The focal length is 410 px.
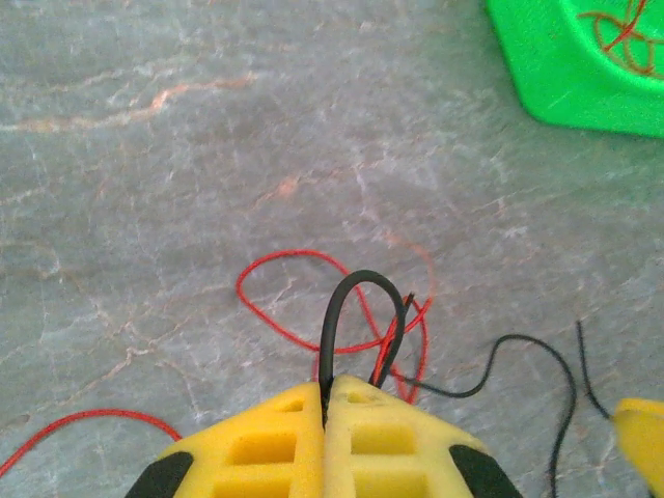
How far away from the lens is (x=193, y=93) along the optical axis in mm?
310

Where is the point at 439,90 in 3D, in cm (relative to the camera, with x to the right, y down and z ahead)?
(11.0, -15.5, 39.6)

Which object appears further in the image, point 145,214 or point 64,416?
point 145,214

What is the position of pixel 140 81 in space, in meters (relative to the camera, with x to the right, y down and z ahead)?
(-0.138, -0.125, 0.300)

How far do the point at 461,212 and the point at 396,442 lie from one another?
0.990 feet

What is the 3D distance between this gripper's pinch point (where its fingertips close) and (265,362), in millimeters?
169

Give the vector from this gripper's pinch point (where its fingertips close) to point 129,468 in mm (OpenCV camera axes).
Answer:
(-105, 80, 119)

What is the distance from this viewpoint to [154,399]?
0.747 ft

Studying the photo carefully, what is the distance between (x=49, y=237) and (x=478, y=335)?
0.977 feet

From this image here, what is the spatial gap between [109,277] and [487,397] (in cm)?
26.6

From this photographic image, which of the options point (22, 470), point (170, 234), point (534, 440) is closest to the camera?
point (22, 470)

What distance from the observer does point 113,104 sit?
28.6 centimetres

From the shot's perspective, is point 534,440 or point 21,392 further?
point 534,440

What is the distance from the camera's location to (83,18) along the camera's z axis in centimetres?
30.5

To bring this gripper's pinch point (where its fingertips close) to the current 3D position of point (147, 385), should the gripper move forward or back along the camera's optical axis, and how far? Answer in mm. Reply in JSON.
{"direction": "forward", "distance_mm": 136}

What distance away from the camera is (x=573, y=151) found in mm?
426

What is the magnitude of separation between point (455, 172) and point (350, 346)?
18.8cm

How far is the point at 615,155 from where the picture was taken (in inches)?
17.61

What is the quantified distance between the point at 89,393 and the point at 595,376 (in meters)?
0.363

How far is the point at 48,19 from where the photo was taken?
29.5 cm

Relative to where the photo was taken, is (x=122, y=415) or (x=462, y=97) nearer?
(x=122, y=415)

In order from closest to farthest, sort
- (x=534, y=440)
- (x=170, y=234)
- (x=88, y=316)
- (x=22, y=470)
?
1. (x=22, y=470)
2. (x=88, y=316)
3. (x=170, y=234)
4. (x=534, y=440)

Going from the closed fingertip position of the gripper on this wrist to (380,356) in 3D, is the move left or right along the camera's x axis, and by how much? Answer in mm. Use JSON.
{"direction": "right", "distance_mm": 31}

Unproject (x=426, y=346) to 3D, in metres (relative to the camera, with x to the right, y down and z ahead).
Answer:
(0.071, 0.068, 0.291)

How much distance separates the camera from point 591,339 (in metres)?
0.340

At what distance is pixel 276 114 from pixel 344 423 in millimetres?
294

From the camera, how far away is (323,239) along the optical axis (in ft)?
0.976
